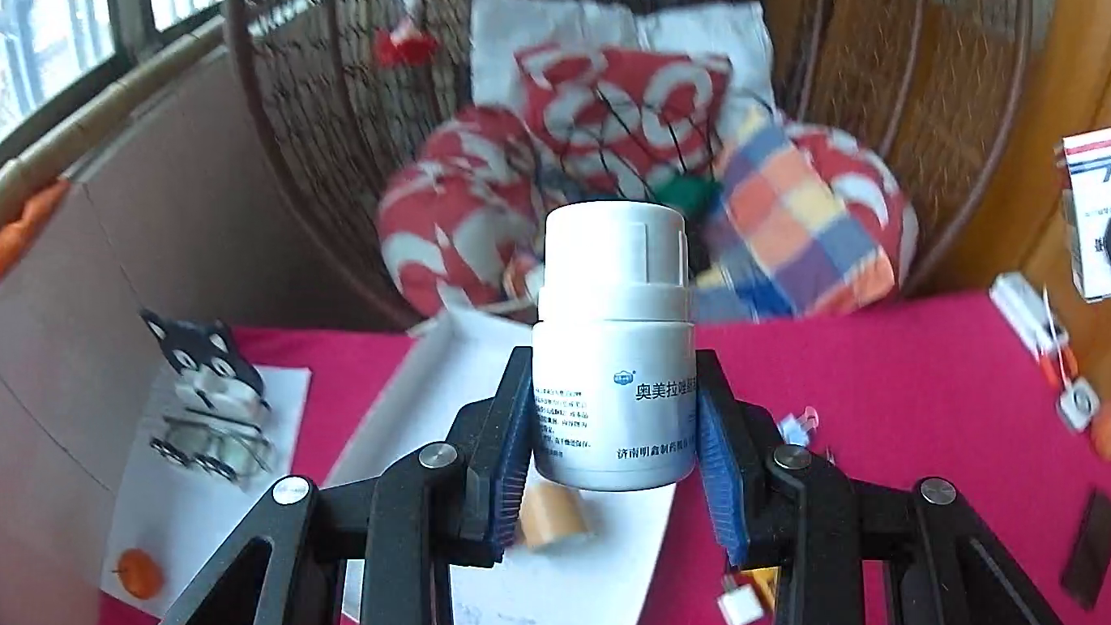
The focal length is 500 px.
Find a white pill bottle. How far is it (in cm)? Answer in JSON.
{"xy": [615, 386], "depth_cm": 9.0}
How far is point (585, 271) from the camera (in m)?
0.096
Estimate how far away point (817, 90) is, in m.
0.854
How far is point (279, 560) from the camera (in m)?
0.047
